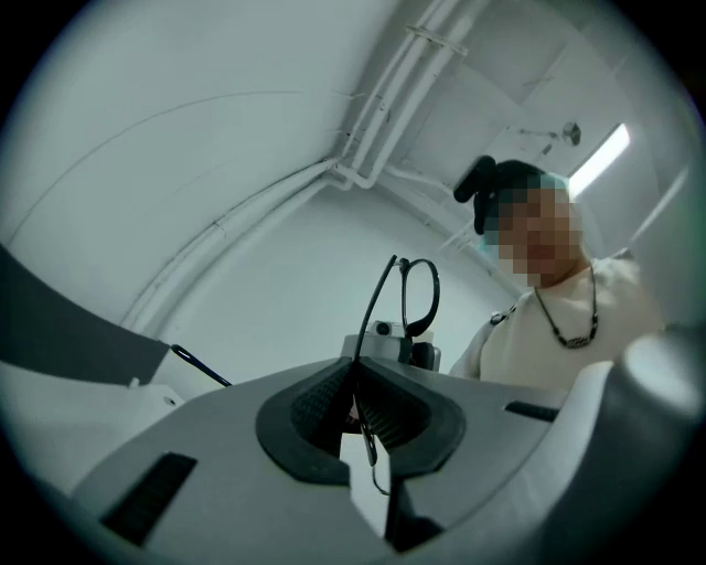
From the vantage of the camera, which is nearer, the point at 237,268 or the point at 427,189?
the point at 237,268

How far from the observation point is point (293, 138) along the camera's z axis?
822 mm

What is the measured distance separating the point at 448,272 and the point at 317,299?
1.550 metres

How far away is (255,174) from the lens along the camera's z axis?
29.63 inches

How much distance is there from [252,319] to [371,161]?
176.0 cm

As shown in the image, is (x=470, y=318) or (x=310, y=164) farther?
(x=470, y=318)

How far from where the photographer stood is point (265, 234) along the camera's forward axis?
113.7 centimetres

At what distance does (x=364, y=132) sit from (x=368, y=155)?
26.9 cm

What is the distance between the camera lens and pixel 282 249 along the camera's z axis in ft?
3.772

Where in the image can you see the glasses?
(368, 316)

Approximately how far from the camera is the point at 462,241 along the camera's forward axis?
6.160ft

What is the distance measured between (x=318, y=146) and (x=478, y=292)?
7.793 ft

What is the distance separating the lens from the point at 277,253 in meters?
1.118

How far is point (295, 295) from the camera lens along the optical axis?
3.411 ft

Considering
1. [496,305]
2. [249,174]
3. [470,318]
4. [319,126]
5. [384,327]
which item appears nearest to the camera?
[384,327]

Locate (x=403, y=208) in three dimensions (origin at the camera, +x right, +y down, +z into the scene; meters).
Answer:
(0.671, -0.942, 2.099)

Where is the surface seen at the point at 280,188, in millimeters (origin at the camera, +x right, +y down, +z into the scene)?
(-482, -596, 977)

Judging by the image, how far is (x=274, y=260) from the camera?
108.2 centimetres
